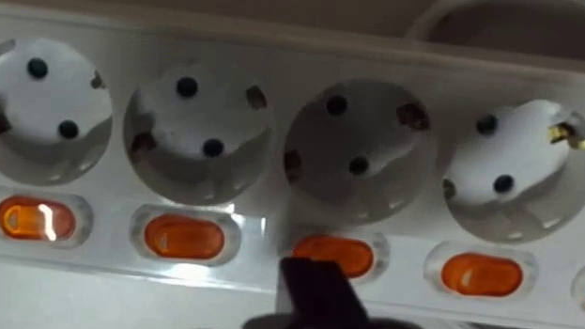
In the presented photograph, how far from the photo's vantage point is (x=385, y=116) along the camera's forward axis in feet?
0.644

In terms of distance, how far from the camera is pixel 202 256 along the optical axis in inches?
7.51

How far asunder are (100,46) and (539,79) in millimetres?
110

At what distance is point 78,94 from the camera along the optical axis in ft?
0.620

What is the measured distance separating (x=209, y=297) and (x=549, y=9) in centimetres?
14.1

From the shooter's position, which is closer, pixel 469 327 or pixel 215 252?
pixel 215 252

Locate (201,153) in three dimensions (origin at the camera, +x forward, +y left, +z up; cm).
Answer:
(19.8, 2.6, 0.3)

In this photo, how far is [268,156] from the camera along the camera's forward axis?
0.185 m

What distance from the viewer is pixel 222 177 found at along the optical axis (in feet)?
0.634

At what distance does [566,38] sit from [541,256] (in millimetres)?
69

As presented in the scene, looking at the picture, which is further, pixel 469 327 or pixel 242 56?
pixel 469 327

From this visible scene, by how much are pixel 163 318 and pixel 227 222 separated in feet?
0.242

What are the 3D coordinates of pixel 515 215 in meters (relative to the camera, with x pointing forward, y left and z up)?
(0.205, -0.061, -0.015)

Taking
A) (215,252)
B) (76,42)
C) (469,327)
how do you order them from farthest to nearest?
1. (469,327)
2. (215,252)
3. (76,42)

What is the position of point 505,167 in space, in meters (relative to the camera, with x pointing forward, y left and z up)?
(0.206, -0.059, -0.001)

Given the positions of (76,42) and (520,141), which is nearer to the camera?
(76,42)

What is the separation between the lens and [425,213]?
0.193 m

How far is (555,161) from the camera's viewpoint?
0.669ft

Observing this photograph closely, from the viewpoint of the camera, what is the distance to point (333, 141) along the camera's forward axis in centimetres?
20.0

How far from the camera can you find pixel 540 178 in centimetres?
20.7

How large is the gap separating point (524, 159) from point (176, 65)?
10.0cm

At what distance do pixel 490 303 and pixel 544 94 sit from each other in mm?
60

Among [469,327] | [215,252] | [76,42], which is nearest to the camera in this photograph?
[76,42]
